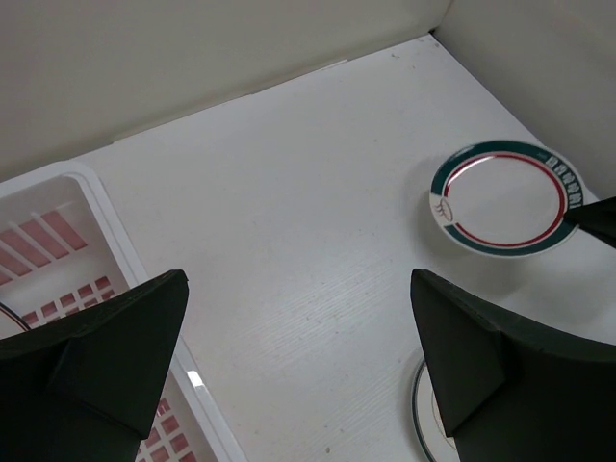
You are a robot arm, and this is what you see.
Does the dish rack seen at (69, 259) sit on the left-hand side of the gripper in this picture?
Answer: yes
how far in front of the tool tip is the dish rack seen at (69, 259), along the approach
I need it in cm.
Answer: Estimated 16.6 cm.
